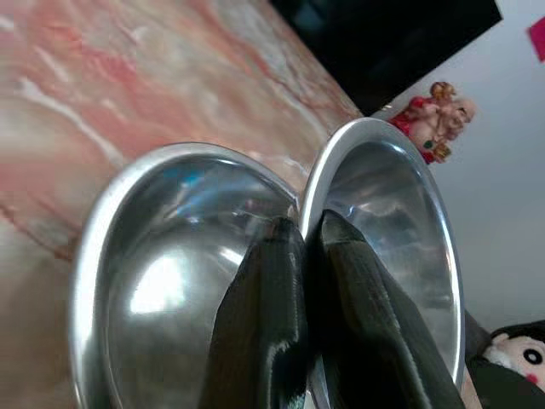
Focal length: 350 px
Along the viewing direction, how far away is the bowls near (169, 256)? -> about 170 mm
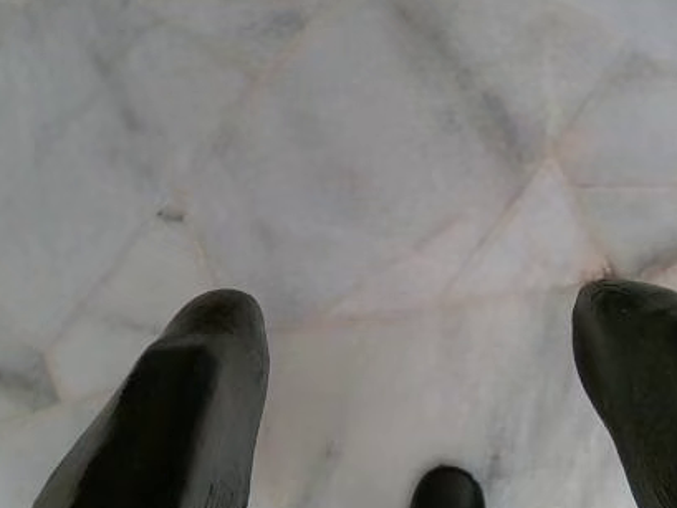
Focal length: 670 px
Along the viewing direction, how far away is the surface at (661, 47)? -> about 687 mm
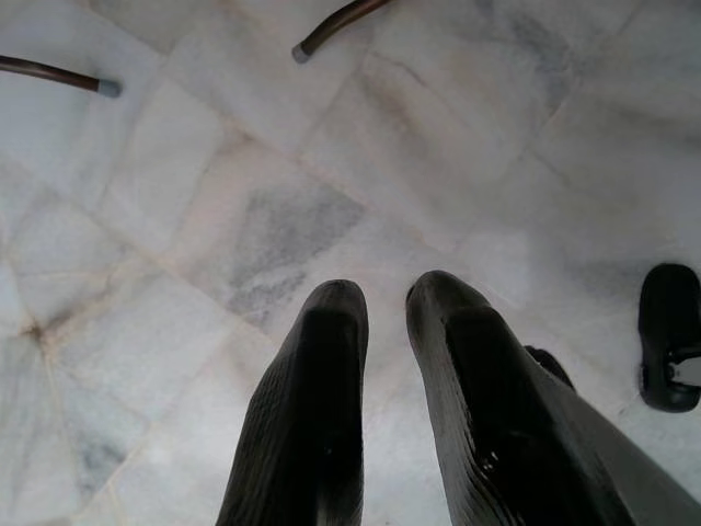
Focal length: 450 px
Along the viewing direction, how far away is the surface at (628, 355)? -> about 597 mm
